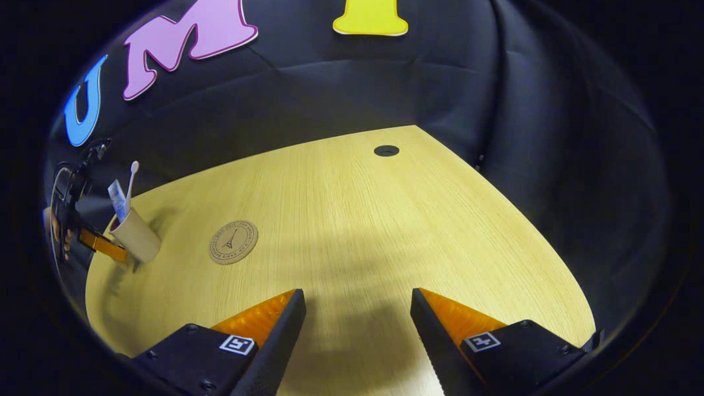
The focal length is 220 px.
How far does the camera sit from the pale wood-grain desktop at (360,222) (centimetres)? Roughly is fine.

29 cm

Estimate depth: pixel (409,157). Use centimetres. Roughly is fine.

41 cm

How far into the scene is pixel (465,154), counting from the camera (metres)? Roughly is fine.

0.54 m

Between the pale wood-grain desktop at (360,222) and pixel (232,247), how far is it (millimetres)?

195 mm

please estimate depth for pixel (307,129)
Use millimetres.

490 mm

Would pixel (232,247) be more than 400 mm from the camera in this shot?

nope

